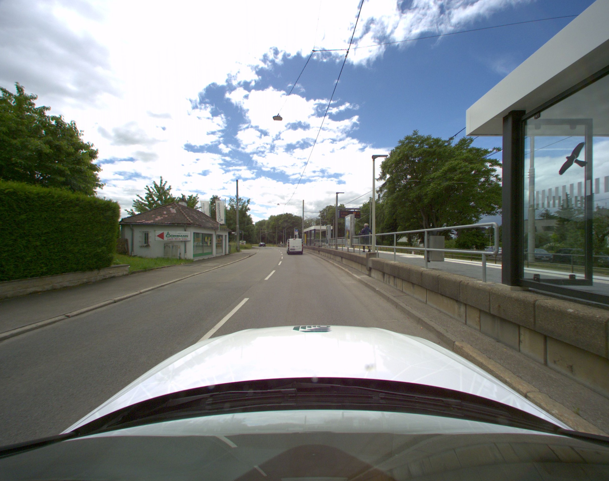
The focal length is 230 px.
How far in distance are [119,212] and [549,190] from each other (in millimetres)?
11865

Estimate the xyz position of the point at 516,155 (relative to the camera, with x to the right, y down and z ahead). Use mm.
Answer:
(2722, -1086, 2987)

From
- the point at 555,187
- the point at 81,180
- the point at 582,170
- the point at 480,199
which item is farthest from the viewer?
the point at 480,199

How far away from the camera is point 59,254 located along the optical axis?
690cm

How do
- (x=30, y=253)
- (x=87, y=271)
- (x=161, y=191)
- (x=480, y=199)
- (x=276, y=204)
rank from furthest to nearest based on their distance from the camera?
(x=276, y=204), (x=161, y=191), (x=480, y=199), (x=87, y=271), (x=30, y=253)

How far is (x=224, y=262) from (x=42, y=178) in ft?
31.8

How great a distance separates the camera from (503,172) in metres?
3.11

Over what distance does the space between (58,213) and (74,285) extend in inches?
94.2

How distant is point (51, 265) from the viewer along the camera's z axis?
6.74 meters

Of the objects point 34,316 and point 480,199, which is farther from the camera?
point 480,199

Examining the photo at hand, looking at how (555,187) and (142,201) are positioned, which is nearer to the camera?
(555,187)

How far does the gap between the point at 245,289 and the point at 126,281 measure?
16.3ft

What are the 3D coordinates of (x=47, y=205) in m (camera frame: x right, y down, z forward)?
(-7.48, -0.94, 6.52)

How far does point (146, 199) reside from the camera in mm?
24410

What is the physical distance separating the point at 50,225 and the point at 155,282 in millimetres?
3383

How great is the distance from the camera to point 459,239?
2582cm

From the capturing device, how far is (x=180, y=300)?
20.9 ft

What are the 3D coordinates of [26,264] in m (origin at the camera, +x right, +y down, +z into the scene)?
(-7.58, 0.66, 6.12)

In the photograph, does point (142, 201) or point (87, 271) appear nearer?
point (87, 271)

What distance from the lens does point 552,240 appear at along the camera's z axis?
171ft

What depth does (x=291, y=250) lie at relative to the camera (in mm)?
26984

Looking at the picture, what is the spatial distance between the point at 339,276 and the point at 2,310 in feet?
31.1

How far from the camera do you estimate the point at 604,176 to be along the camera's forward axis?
2.10 meters
